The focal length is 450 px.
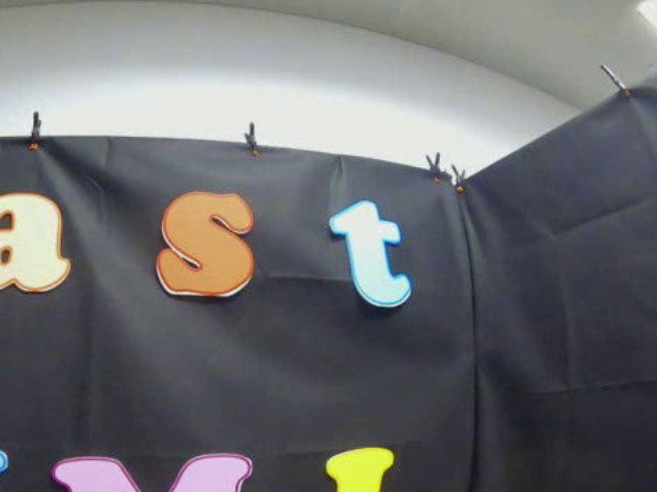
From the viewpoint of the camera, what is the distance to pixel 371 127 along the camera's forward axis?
1.390m

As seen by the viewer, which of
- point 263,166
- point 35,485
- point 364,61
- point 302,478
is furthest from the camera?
point 364,61

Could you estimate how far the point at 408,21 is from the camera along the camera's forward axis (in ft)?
5.843

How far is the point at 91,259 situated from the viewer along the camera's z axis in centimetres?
76.2

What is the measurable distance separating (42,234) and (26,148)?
0.886 feet

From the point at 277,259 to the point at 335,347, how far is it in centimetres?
24.3

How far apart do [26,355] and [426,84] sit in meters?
1.754

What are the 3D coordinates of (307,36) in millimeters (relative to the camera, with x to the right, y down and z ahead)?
(-1, -933, 1568)

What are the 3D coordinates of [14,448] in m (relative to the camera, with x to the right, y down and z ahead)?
(-0.518, 0.403, 0.548)

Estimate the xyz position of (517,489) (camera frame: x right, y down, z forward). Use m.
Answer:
(0.519, 0.599, 0.832)

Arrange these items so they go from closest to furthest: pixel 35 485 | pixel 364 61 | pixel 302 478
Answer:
pixel 35 485 → pixel 302 478 → pixel 364 61

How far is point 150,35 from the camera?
1271 mm

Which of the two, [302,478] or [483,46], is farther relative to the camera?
[483,46]

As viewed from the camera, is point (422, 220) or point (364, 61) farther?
point (364, 61)

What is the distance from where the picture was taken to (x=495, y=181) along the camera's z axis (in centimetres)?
119.8

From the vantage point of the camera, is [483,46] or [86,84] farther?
[483,46]

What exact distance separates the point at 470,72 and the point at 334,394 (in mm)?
1887

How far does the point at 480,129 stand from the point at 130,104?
1327 mm

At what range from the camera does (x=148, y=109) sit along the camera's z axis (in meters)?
1.090

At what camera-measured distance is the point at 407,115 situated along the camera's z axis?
1.518m

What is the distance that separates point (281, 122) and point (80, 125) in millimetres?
553

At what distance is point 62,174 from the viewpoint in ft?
2.701

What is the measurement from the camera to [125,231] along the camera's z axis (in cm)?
82.7
